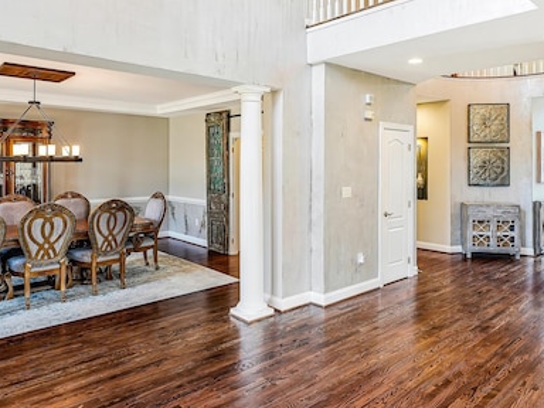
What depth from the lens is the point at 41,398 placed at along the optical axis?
301 centimetres

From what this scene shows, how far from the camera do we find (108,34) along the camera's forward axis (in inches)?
124

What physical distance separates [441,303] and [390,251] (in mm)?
984

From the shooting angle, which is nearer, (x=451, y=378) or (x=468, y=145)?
(x=451, y=378)

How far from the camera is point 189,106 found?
7.45m

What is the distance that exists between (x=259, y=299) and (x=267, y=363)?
1.02 m

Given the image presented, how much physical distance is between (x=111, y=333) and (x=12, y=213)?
297cm

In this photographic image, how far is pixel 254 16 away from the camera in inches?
159

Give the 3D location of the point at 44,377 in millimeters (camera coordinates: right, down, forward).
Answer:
(-1578, 1200, 3296)

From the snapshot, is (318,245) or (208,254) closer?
(318,245)

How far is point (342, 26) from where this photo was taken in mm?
4088

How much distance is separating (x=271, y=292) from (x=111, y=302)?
176 cm

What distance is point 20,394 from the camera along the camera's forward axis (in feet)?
10.1

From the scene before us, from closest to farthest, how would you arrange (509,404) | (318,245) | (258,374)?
(509,404) < (258,374) < (318,245)

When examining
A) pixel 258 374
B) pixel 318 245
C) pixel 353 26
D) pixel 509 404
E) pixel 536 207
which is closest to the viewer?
pixel 509 404

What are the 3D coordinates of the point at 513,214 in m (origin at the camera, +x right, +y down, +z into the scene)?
(3.78, 0.16, 6.52)

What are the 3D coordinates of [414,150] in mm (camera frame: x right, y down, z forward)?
(1936, -725, 5680)

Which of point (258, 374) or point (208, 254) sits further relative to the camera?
point (208, 254)

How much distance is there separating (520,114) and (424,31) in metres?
4.24

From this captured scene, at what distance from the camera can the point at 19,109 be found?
729 centimetres

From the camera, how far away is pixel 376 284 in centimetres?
523

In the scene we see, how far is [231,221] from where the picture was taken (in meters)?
7.32

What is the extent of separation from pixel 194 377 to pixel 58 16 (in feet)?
8.68
